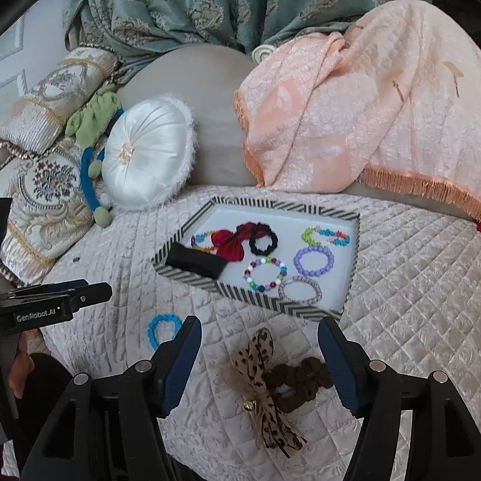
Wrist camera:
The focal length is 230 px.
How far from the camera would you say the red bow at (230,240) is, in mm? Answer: 410
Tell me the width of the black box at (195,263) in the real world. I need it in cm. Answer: 4.2
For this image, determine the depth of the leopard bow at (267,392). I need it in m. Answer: 0.211
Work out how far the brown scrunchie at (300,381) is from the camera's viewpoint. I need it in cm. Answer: 21.4
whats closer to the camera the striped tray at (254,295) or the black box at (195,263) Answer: striped tray
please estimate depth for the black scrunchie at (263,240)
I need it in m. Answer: 0.426
